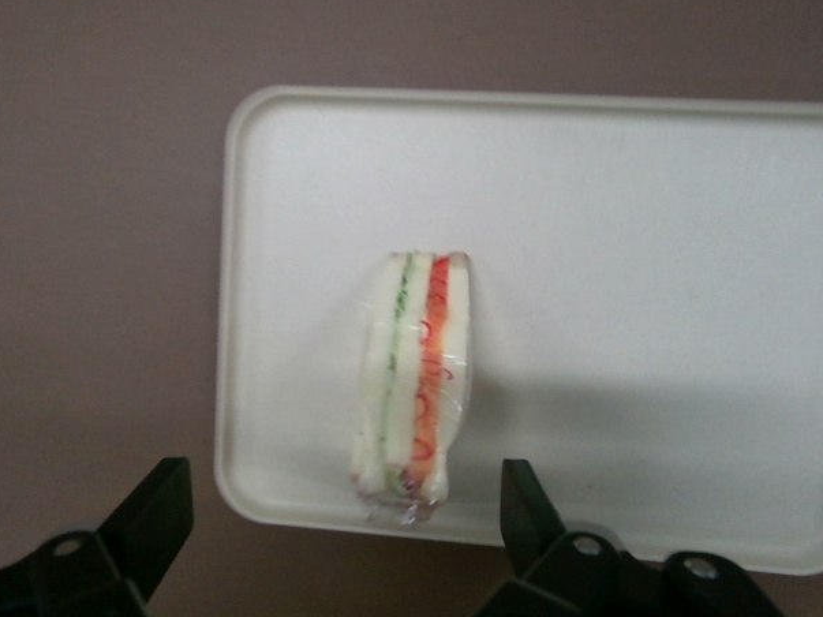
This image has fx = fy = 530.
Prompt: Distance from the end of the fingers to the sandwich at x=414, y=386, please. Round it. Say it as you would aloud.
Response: Nine centimetres

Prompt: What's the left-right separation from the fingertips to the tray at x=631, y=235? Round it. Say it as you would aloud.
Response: Fifteen centimetres to the right

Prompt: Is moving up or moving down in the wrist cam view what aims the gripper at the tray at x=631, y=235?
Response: Up

